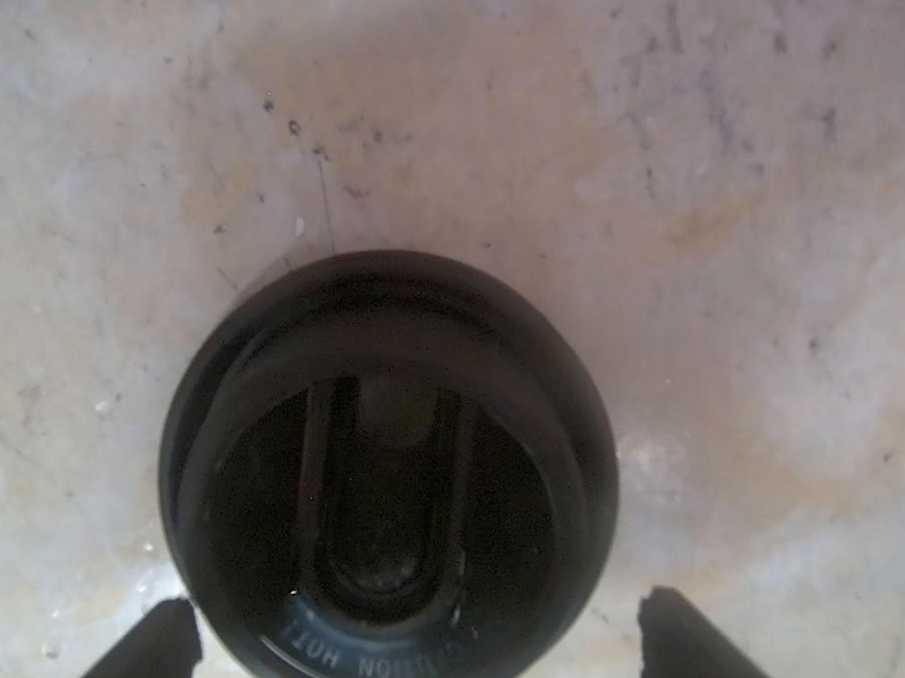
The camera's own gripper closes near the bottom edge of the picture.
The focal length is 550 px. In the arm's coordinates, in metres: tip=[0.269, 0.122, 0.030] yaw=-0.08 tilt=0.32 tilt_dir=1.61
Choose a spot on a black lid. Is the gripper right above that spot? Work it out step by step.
Black lid: pixel (386, 485)
Spot straight below the gripper: (417, 613)
Offset right in the image ≈ -0.007 m
Offset up in the image ≈ 0.021 m
Image right, in the arm's axes = (cos(yaw), sin(yaw)) = (cos(-0.08), sin(-0.08)) = (0.997, -0.080)
Image up, in the arm's axes = (-sin(yaw), cos(yaw)) = (0.080, 0.997)
Move = offset right × image right + offset up × image up = -0.007 × (0.997, -0.080) + 0.021 × (0.080, 0.997) = (-0.005, 0.021) m
Goal = tip + move = (0.269, 0.122) + (-0.005, 0.021) = (0.264, 0.143) m
Distance to move = √((-0.005)² + 0.021²) = 0.022 m
Lined up (within 0.02 m)? 0.022 ≥ 0.02, so no
